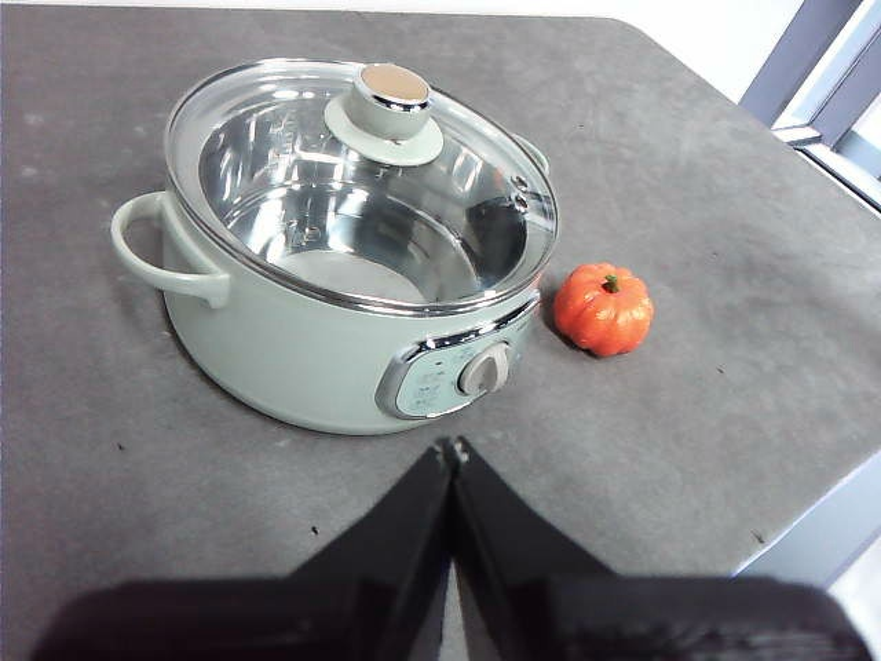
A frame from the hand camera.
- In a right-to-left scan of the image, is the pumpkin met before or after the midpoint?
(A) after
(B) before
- B
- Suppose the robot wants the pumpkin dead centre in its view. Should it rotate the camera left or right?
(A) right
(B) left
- A
